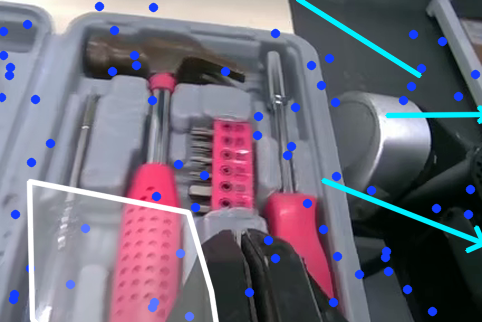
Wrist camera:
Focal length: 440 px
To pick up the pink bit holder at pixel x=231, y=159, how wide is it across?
0.016 metres

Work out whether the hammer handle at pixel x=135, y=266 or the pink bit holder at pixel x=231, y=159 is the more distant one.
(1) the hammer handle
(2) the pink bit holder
2

